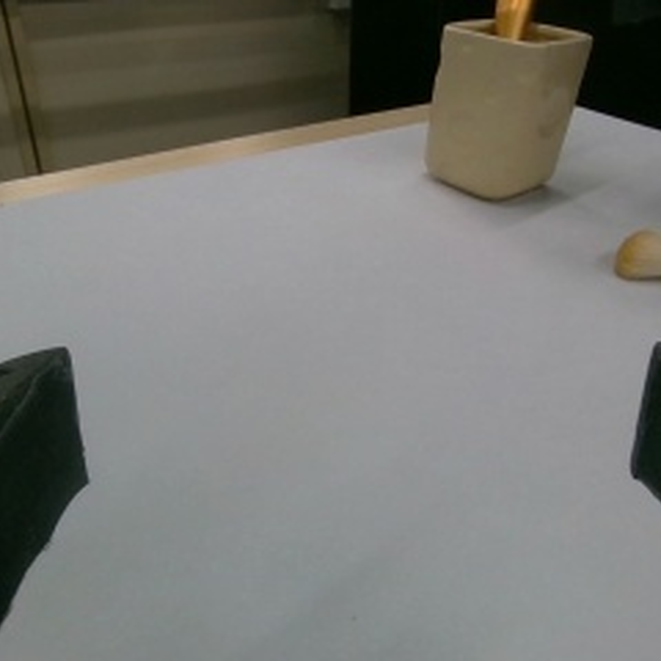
The true width of the cup at pixel (505, 81) is 9.7 cm.
The distance of the cup at pixel (505, 81) from the brush at pixel (651, 257) is about 14.5 cm.
The distance between the lens and the brush at pixel (651, 257) is 34.6 cm.
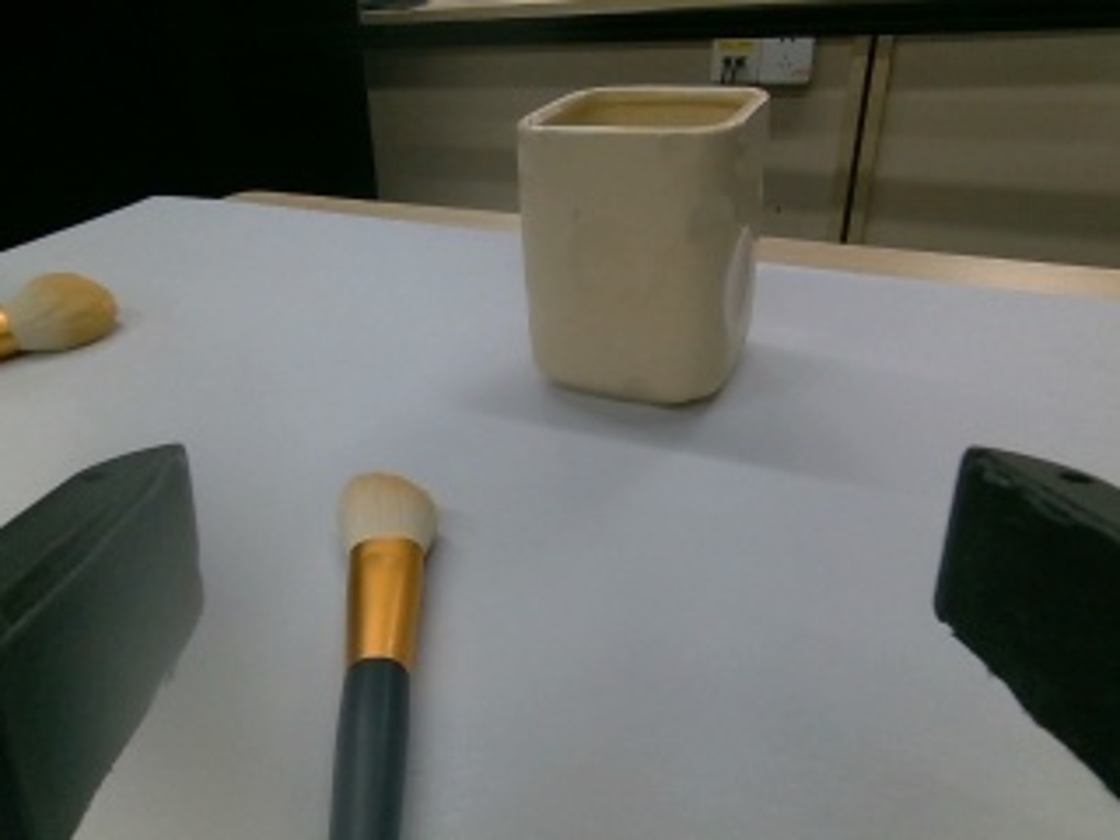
The distance of the fluffy makeup brush at pixel (57, 316) from the cup at pixel (638, 155) is about 31.5 cm.
The distance between the lens and the cup at pixel (638, 155) is 25.4 cm.
